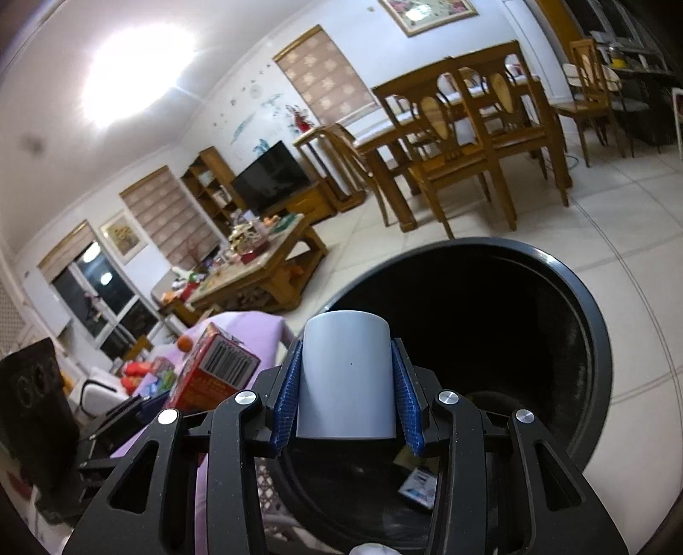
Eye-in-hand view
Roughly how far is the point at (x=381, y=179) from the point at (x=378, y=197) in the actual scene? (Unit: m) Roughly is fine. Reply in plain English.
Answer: ~0.4 m
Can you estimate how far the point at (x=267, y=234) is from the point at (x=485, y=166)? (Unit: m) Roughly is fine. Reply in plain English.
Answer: Approximately 1.8 m.
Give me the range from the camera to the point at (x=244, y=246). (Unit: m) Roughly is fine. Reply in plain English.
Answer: The camera is 2.3 m from the point at (x=244, y=246).
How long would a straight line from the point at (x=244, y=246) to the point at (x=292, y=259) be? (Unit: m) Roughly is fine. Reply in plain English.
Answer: Around 0.5 m.
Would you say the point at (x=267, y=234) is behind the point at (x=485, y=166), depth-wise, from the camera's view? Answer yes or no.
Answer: Yes.
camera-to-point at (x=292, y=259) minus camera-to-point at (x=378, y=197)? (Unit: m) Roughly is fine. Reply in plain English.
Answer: It's 0.4 m farther away.
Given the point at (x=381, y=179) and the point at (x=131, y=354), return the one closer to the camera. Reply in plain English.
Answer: Should be the point at (x=381, y=179).
